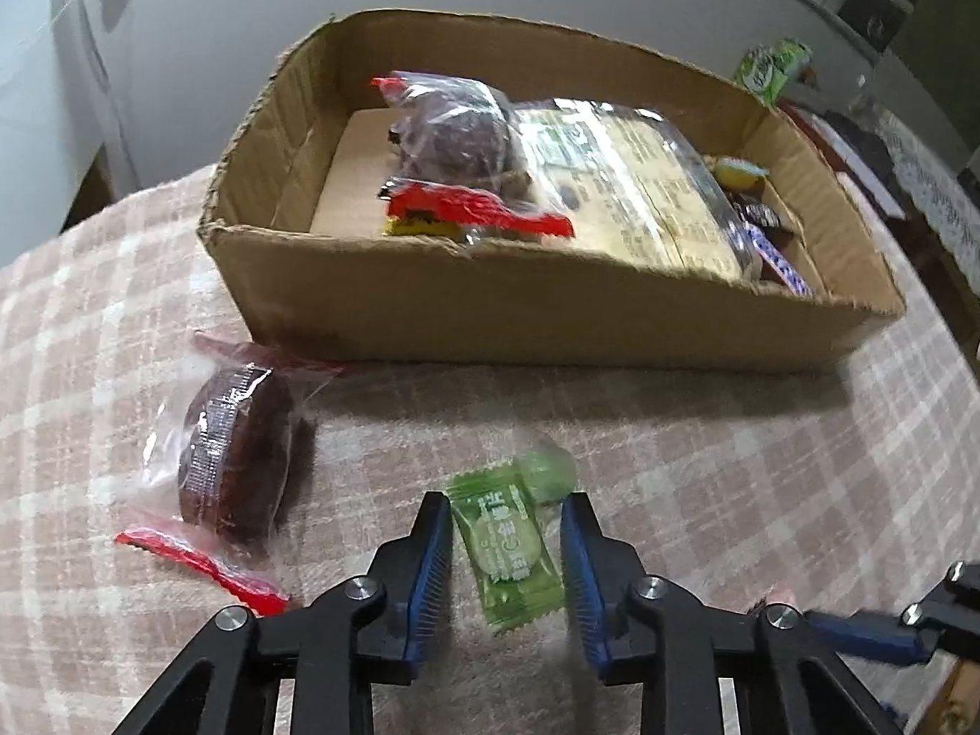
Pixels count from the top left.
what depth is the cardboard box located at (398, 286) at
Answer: 9.7 centimeters
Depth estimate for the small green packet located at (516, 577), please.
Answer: 11.7 centimeters
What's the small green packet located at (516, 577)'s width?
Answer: 2.2 centimeters
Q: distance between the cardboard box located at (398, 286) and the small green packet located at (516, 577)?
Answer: 8.4 centimeters
